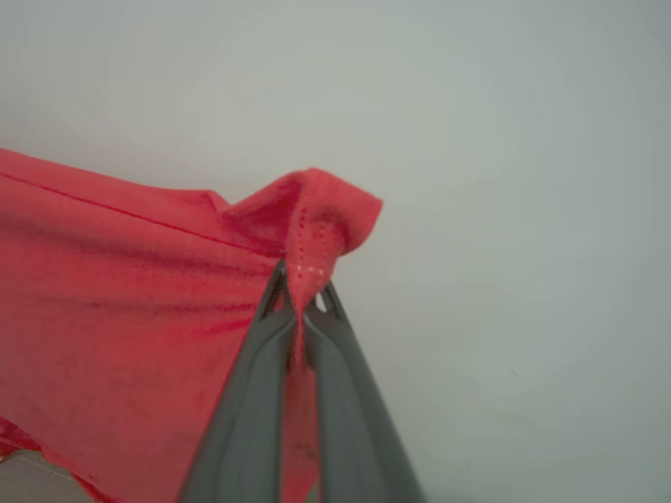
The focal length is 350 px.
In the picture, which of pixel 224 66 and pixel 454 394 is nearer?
pixel 224 66

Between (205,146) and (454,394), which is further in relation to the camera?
(454,394)

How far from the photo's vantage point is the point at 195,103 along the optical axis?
211 millimetres

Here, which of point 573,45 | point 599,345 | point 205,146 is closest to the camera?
point 573,45

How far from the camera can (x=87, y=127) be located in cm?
22.3

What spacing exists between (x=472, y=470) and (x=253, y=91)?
16.47 inches

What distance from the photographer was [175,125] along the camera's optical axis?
219 mm

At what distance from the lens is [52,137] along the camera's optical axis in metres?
0.229

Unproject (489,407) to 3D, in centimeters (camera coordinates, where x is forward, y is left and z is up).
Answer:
(32.2, -13.8, -14.1)

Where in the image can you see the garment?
(59, 279)

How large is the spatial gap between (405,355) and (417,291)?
67mm

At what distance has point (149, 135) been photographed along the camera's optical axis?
224 mm

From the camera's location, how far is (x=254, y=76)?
20.2cm

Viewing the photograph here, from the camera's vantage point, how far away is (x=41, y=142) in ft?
0.759

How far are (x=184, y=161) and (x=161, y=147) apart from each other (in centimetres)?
1.9

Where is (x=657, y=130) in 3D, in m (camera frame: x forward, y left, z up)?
(0.201, -0.179, 0.067)

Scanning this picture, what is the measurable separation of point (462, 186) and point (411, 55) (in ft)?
0.276

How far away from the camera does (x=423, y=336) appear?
288 mm
